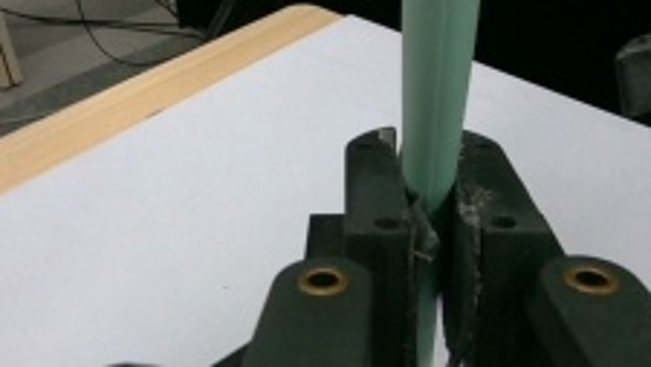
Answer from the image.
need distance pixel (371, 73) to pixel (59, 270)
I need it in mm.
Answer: 299 millimetres.
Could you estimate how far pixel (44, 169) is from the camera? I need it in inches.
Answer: 18.6 inches.
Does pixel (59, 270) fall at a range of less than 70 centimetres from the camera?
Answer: Yes.
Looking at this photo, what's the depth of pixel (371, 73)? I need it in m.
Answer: 0.549 metres.
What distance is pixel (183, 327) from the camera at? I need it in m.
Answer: 0.342 metres.
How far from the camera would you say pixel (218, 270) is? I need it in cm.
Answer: 37.4 centimetres.
